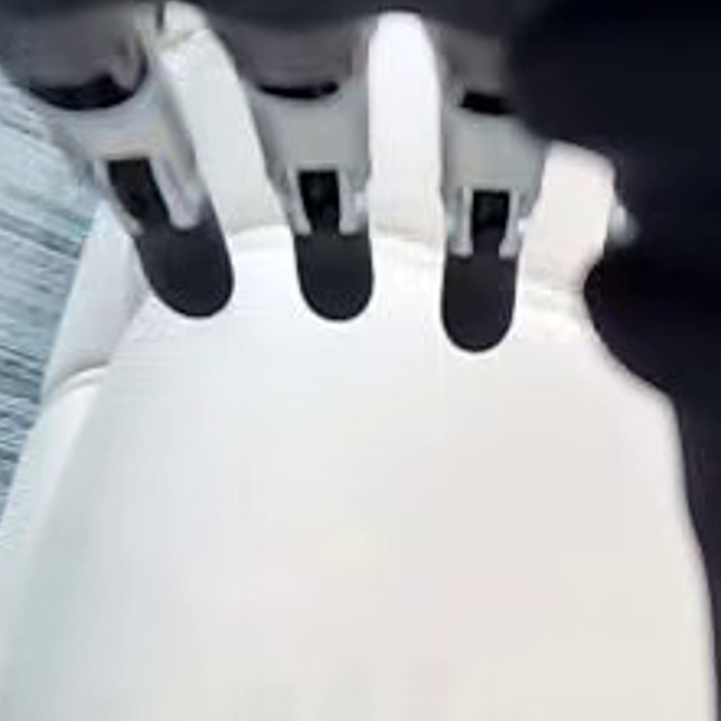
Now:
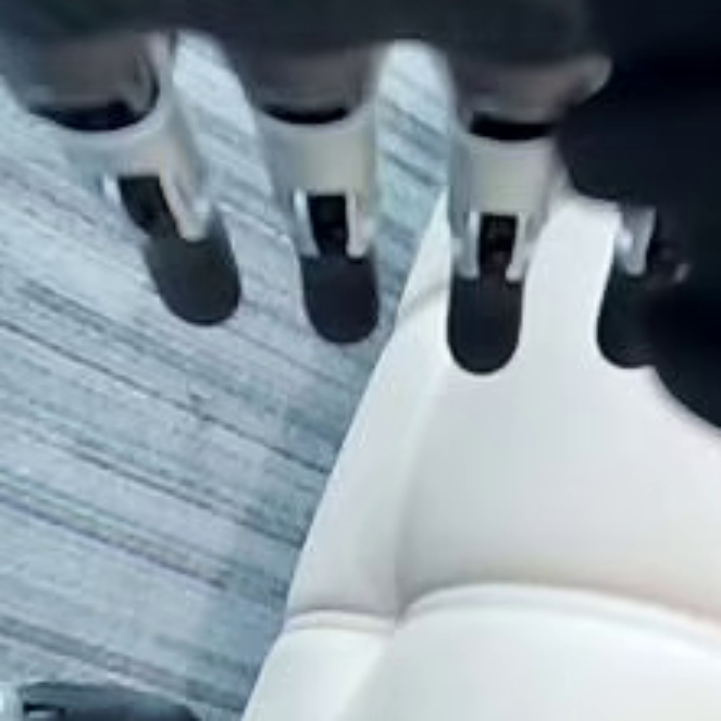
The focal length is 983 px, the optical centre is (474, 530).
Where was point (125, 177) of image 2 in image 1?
on the gripper
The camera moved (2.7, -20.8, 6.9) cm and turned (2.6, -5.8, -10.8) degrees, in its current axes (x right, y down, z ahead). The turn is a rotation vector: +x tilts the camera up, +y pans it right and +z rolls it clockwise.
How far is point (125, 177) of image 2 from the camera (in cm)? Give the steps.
Same point in image 1: it moves with the camera, so can't triangulate
Estimated depth ≈ 13.0 cm
